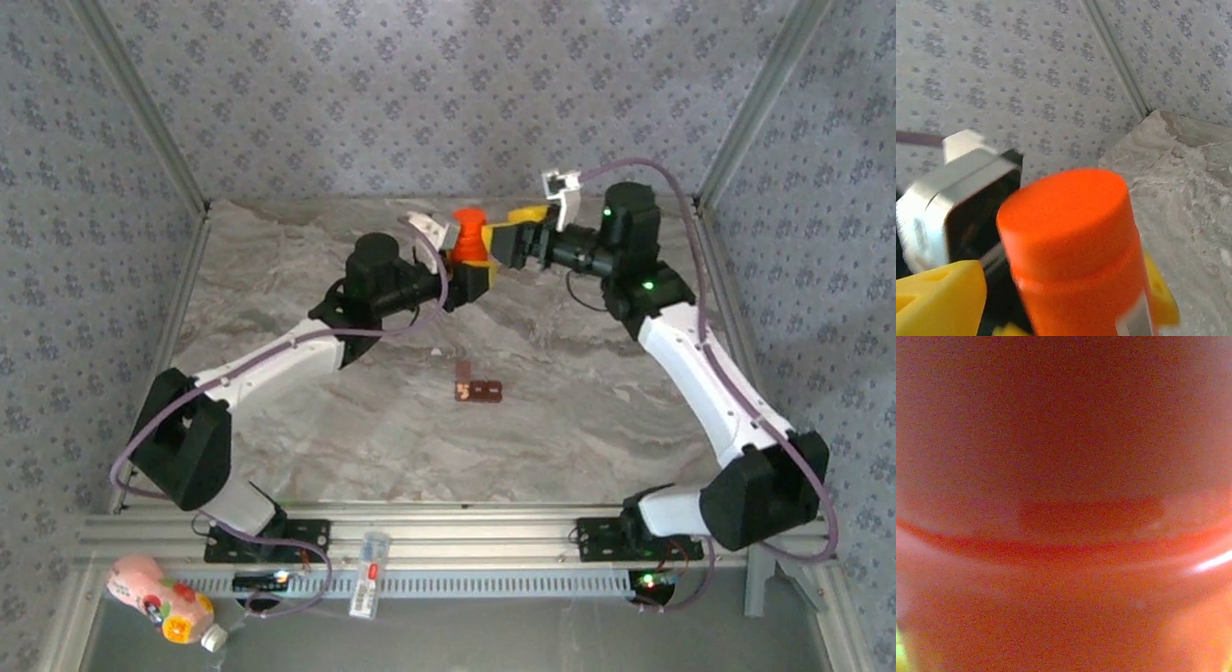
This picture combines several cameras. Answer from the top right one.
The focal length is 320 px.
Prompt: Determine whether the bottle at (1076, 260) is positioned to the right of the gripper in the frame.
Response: no

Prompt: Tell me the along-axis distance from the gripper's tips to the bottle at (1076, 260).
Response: 0.6 centimeters

